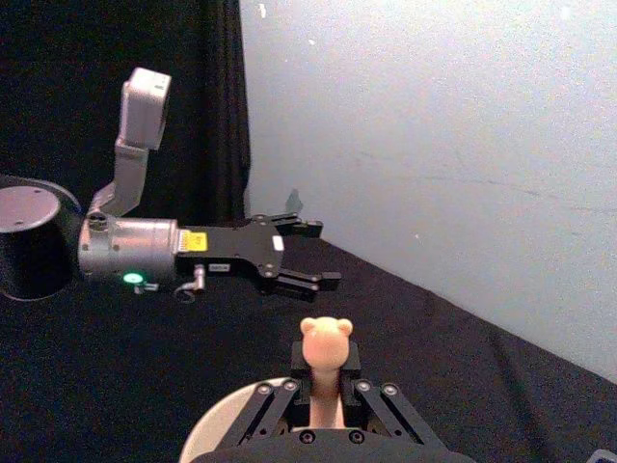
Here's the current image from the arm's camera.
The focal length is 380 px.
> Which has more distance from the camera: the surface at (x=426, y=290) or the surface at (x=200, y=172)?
the surface at (x=200, y=172)
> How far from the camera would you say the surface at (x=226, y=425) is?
about 10.0 inches
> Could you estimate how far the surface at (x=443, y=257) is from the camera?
about 21.6 inches
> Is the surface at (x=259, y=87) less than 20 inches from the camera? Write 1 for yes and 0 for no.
0
